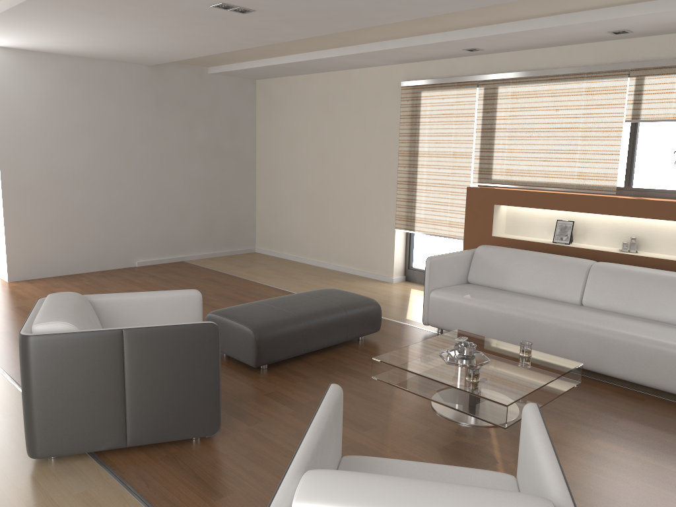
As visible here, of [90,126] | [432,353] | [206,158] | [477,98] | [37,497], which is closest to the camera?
[37,497]

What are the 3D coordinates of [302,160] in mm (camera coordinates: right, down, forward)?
(-486, -1253, 7910)

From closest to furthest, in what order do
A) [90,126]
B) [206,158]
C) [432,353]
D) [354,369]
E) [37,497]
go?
[37,497]
[432,353]
[354,369]
[90,126]
[206,158]

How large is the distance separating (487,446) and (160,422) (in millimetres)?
1697

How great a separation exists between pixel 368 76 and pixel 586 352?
421 cm

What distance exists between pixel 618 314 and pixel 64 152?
5958mm

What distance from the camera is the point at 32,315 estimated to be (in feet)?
9.72

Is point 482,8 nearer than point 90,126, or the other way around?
point 482,8

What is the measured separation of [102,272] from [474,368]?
5326mm

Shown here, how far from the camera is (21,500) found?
99.6 inches

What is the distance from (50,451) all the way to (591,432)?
112 inches

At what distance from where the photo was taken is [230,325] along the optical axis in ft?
13.6

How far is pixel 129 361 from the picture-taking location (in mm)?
2825

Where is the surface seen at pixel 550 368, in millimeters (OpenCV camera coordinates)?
(1251, 673, 3439)

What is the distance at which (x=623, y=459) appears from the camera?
3010 millimetres

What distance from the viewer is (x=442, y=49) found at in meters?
5.62

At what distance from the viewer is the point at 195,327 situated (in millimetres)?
2908

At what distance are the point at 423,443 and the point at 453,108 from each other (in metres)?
3.99

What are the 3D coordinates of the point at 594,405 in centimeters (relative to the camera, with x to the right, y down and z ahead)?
(160, 95, 366)

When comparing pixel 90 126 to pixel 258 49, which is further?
pixel 90 126

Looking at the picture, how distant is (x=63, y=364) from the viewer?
272 centimetres

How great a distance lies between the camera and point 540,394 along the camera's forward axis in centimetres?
335
